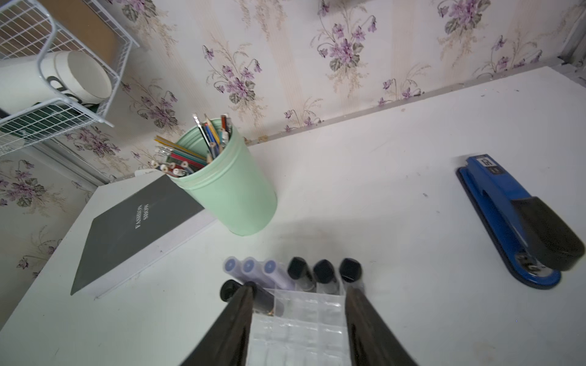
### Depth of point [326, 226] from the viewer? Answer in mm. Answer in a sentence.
Point [326, 226] lies at roughly 328 mm from the camera.

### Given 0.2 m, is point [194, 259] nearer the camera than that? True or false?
false

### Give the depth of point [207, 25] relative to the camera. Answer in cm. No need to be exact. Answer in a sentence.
From the viewpoint of this photo, point [207, 25] is 38 cm away.

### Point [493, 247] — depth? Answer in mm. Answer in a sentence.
The estimated depth of point [493, 247] from the camera is 249 mm.

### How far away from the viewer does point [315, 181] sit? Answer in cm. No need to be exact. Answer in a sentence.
The camera sees point [315, 181] at a depth of 39 cm.

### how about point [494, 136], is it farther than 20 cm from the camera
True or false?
true

